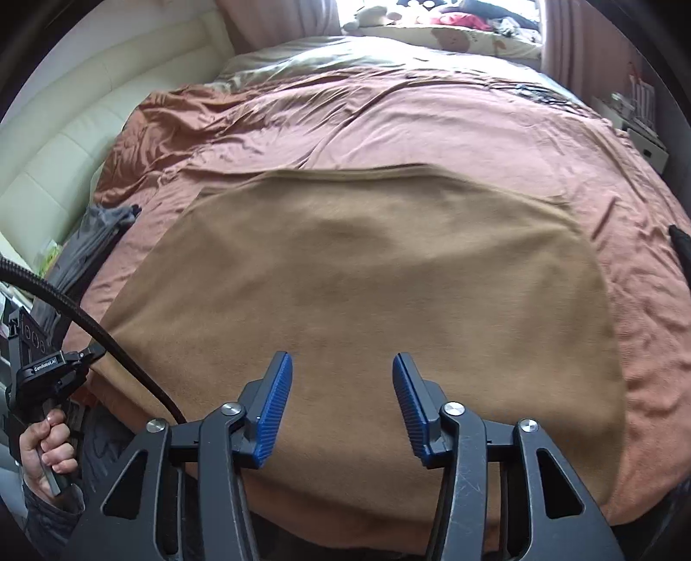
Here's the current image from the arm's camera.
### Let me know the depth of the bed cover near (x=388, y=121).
0.512 m.

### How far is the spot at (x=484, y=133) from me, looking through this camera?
0.436 m.

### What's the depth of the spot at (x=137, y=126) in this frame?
0.595 m.

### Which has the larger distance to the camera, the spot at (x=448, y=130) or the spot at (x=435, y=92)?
The spot at (x=435, y=92).

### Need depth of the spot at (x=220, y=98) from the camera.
0.767 m.

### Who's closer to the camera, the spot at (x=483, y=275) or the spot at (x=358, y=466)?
The spot at (x=358, y=466).

